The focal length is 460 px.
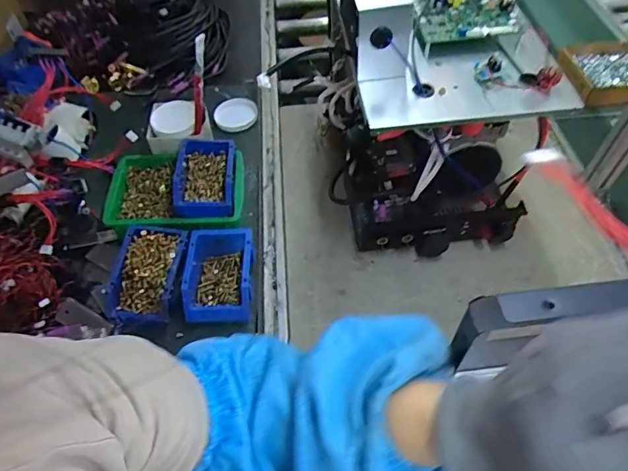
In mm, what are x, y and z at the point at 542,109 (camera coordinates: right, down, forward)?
(311, -171, 622)

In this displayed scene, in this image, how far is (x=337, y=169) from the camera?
3.176 ft

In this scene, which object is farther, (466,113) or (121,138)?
(121,138)

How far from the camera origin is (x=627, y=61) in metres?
1.184

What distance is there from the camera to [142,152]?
3.037 ft

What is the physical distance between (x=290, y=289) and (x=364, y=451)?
0.588 m

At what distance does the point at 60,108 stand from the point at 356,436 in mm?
968

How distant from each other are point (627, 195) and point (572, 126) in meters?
0.266

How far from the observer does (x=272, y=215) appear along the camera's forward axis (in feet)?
3.120

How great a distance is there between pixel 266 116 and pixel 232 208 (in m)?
0.374

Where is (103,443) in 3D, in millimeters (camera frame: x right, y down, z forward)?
(-99, 97, 214)

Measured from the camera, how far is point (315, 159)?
1.055 metres

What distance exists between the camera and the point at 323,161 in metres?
1.028

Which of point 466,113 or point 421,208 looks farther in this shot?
point 421,208

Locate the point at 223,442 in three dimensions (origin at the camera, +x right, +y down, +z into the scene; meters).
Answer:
(-0.059, 0.135, 0.298)

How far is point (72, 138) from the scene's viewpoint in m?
0.970

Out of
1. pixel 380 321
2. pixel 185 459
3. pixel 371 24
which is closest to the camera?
pixel 185 459

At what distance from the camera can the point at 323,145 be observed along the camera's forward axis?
1079 millimetres

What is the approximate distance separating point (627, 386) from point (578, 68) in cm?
117.1

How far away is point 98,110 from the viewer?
985 mm

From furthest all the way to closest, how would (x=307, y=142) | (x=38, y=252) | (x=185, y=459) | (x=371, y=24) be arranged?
(x=307, y=142), (x=38, y=252), (x=371, y=24), (x=185, y=459)

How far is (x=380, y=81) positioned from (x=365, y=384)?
519mm

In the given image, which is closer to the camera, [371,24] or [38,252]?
[371,24]
